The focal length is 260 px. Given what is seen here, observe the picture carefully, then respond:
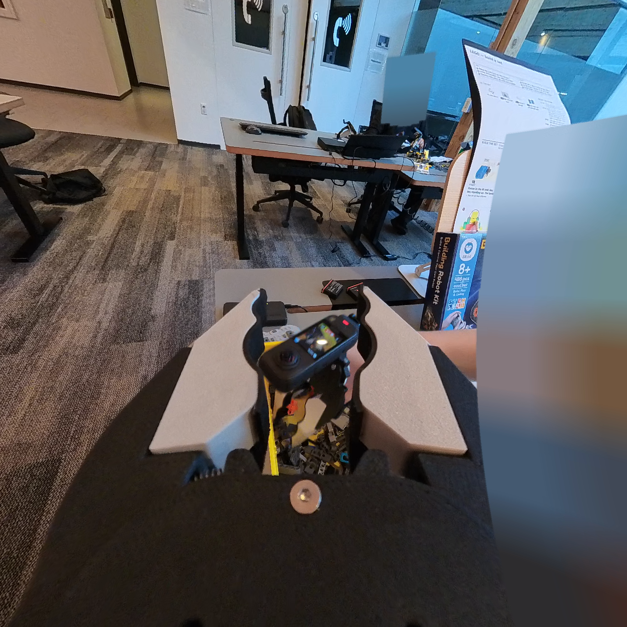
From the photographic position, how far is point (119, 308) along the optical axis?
143.8 cm

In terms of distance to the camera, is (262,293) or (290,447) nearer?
(262,293)

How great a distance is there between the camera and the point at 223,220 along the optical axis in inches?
92.29

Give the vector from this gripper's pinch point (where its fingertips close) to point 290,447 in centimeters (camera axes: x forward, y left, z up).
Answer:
(20.8, 3.1, -19.8)

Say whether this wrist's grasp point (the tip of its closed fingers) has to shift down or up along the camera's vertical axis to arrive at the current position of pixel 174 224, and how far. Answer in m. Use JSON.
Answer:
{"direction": "up", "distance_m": 0.716}

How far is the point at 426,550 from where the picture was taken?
4.3 cm

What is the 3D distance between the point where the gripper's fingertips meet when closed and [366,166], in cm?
174.5

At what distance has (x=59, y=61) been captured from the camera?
14.320 feet

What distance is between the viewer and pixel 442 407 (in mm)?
71

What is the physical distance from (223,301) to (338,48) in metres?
4.55

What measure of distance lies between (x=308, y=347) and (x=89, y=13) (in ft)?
23.07

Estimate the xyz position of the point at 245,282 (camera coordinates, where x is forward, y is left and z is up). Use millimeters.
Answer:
(649, 168, 76)

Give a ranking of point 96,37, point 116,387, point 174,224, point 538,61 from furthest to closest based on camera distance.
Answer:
point 96,37 > point 538,61 > point 174,224 > point 116,387

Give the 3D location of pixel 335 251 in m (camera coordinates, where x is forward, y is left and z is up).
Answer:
(2.279, -0.191, 0.536)

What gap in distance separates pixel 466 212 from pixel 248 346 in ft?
2.16

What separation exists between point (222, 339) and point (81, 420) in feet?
4.32

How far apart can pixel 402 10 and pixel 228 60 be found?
93.79 inches

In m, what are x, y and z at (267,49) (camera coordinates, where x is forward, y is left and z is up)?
(3.341, 0.583, 3.349)

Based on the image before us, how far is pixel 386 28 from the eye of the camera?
3.51 metres

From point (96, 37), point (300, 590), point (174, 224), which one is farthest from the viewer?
point (96, 37)

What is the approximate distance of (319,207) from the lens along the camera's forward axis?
2.94m

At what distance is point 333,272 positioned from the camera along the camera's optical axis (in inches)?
29.41

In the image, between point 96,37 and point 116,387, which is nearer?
point 116,387

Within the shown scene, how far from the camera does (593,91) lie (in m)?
4.37

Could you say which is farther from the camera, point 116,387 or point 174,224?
point 174,224

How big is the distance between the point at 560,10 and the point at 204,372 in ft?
20.33

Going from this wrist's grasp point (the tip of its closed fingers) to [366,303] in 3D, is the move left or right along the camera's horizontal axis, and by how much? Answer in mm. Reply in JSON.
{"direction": "right", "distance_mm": 24}
